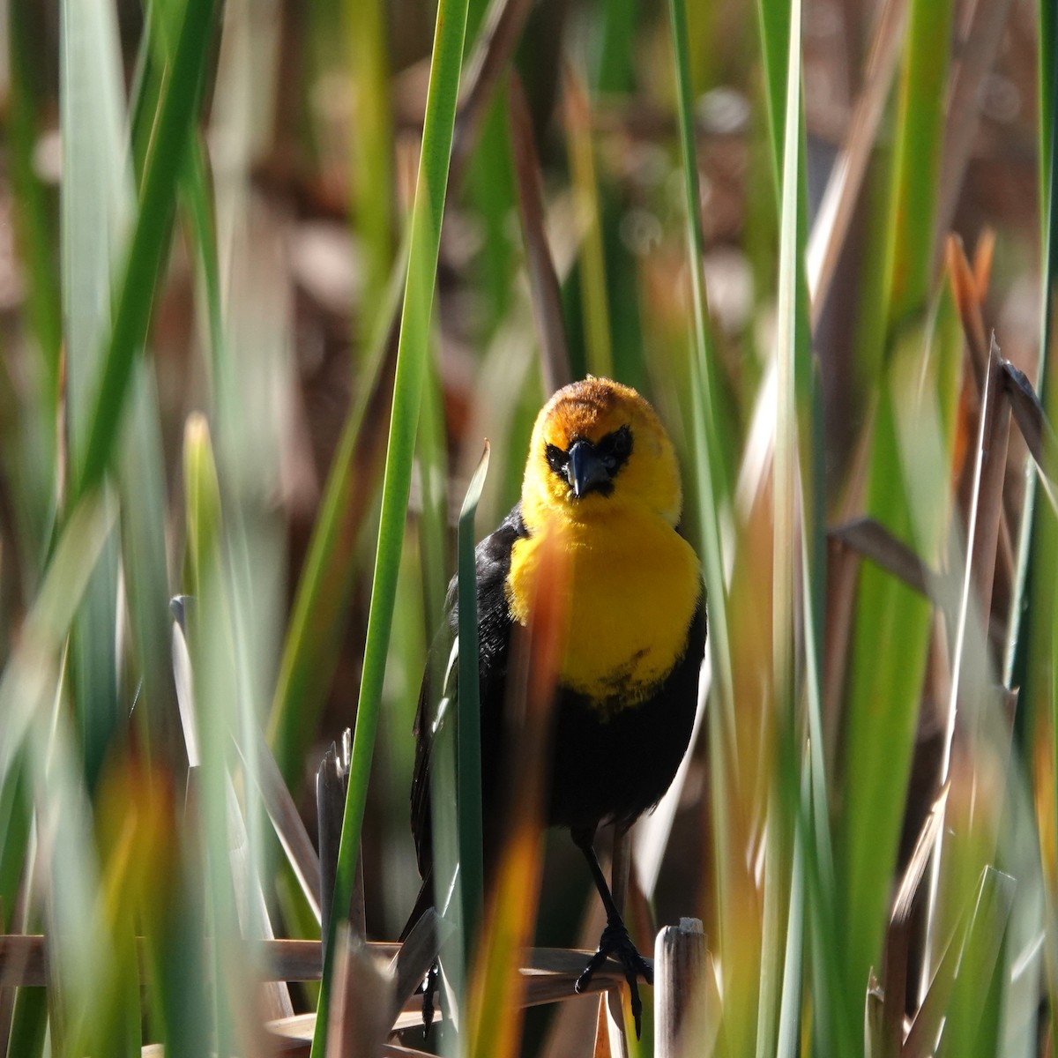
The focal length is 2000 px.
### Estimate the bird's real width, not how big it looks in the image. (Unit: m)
Roughly 0.071 m.

